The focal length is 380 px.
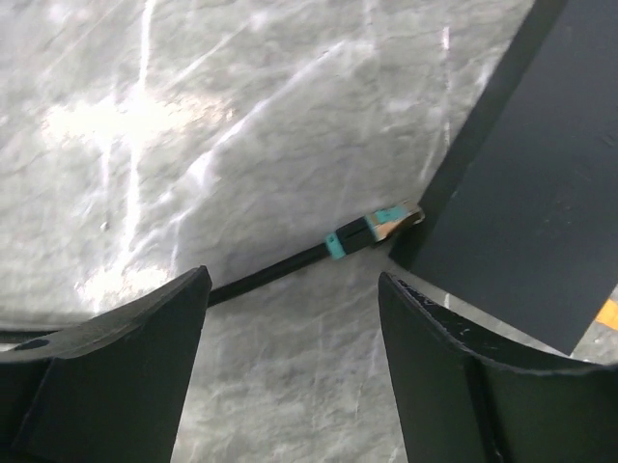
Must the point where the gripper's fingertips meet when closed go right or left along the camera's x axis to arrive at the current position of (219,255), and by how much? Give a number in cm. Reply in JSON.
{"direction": "left", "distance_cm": 3.4}

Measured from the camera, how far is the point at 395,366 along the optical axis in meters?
0.119

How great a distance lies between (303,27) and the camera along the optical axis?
15.6 cm

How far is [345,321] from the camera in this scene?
0.614ft

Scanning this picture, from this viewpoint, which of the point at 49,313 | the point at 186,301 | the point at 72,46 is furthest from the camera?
the point at 49,313

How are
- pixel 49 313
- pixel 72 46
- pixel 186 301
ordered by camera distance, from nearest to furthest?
pixel 186 301
pixel 72 46
pixel 49 313

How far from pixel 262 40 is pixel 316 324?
130 millimetres

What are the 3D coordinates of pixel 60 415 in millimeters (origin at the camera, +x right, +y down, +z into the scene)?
(-42, 30, 63)

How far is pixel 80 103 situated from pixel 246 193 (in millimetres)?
74

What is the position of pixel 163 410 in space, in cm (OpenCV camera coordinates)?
(-4.1, 5.0, 10.5)

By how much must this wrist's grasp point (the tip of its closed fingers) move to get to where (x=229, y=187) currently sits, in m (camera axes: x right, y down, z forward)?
(-0.028, -0.038, 0.016)

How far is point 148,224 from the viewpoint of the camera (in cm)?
16.3

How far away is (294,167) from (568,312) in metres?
0.144

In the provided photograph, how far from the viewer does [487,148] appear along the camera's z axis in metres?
0.152

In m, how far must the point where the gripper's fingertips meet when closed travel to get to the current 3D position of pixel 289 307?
0.036

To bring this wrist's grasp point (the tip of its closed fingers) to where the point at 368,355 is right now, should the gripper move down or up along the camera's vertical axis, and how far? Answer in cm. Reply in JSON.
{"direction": "down", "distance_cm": 4.5}

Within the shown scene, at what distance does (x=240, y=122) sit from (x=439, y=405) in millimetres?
129

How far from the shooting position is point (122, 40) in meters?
0.147

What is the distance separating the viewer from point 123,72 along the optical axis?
149 mm

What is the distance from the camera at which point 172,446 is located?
0.113 metres

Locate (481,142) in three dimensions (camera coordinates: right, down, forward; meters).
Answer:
(0.071, -0.038, 0.154)

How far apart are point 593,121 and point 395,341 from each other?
0.423ft

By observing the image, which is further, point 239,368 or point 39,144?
point 239,368

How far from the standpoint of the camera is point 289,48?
0.157 metres

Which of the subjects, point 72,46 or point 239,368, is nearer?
point 72,46

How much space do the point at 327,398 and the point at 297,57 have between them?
0.165 metres

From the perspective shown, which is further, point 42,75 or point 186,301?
point 42,75
